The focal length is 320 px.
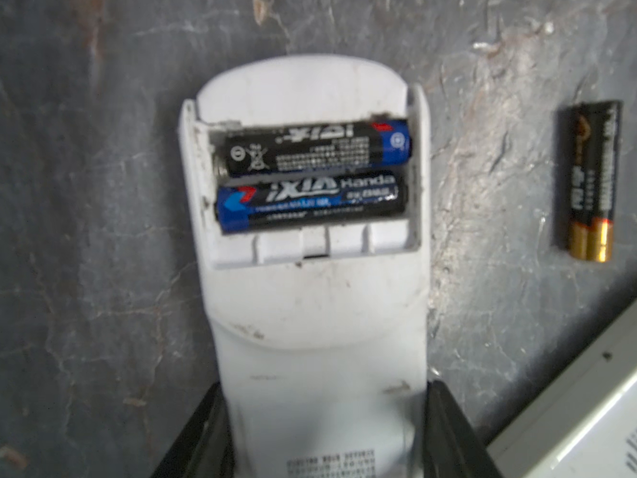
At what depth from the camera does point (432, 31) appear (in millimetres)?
83

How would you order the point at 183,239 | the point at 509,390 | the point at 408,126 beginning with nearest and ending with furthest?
1. the point at 408,126
2. the point at 183,239
3. the point at 509,390

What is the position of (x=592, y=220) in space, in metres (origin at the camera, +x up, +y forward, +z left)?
(0.005, 0.091, -0.080)

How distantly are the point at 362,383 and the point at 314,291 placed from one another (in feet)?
0.092

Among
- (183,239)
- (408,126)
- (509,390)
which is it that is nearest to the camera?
(408,126)

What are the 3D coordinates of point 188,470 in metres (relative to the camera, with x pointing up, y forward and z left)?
(-0.042, 0.066, 0.025)

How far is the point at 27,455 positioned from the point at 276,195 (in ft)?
0.360

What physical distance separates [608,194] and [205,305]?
11.2 cm

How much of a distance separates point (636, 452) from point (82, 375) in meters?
0.170

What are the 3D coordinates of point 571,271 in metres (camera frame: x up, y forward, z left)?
(-0.010, 0.103, -0.083)

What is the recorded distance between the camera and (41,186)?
85mm

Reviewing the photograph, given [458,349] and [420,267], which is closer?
[420,267]

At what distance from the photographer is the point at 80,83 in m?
0.080

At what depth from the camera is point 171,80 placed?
8.1 centimetres

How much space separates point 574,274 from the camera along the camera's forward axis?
0.341 ft

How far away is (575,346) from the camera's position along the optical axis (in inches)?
4.35

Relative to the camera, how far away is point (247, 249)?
7.6 cm

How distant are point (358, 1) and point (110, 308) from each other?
10.4 centimetres

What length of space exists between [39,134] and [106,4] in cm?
3.5

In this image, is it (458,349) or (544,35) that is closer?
(544,35)

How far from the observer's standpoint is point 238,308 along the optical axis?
0.077 m

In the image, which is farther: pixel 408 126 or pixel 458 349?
pixel 458 349

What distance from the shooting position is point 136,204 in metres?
0.088
